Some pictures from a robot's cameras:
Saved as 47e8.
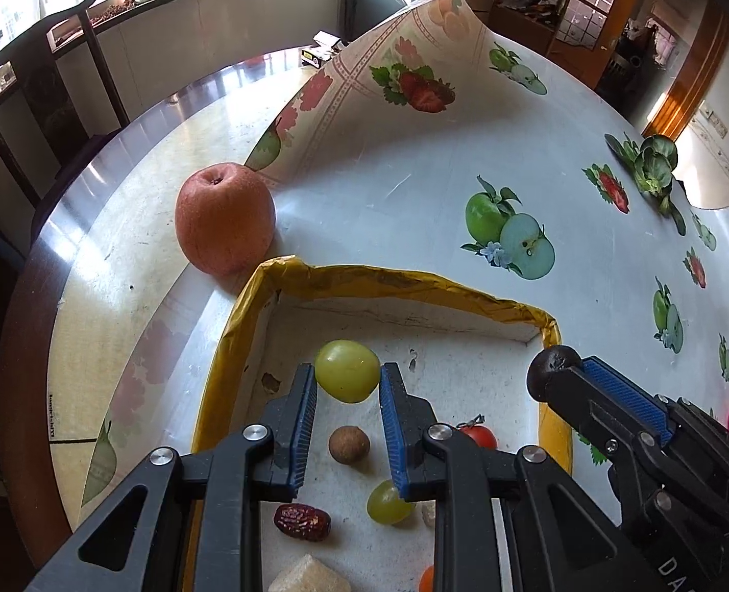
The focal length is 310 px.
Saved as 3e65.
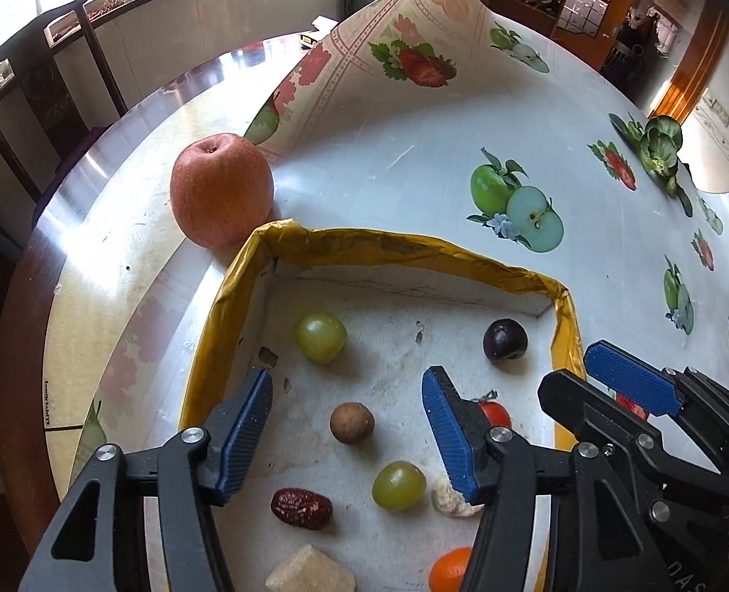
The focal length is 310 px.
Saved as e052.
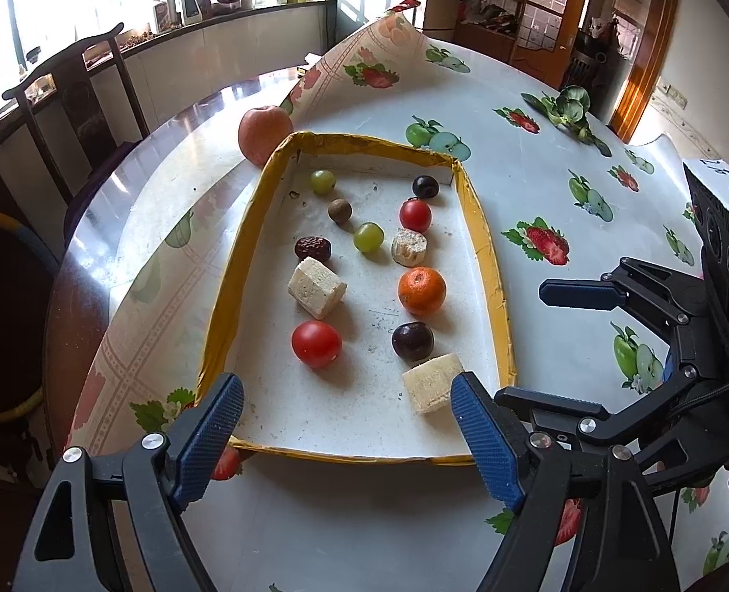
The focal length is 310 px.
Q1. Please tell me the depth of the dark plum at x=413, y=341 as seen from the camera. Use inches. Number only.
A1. 8.1

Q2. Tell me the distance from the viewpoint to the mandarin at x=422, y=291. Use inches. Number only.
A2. 8.7

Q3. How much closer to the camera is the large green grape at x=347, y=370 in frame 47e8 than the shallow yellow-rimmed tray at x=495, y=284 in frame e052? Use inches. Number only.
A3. 4.4

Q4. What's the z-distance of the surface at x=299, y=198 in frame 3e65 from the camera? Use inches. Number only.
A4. 8.5

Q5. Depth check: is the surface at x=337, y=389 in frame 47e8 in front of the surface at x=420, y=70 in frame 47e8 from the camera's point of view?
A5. yes

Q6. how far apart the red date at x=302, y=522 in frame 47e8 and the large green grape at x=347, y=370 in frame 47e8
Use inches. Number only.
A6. 3.6

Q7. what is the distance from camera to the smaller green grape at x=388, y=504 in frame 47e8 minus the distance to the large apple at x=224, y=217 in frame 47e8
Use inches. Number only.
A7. -1.1

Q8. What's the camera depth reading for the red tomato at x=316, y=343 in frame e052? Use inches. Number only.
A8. 7.6

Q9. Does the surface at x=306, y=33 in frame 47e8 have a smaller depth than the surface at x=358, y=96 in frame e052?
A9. no

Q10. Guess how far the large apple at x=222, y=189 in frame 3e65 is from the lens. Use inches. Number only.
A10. 6.1

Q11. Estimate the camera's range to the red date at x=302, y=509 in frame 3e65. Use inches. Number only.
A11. 4.7

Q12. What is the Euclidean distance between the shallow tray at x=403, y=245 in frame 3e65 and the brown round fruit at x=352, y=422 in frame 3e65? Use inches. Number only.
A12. 3.6

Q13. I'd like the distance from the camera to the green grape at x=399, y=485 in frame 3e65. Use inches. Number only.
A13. 5.0

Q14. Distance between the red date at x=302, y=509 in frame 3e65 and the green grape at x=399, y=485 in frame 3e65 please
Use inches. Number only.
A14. 1.8

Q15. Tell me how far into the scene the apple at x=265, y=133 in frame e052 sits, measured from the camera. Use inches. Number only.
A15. 12.1

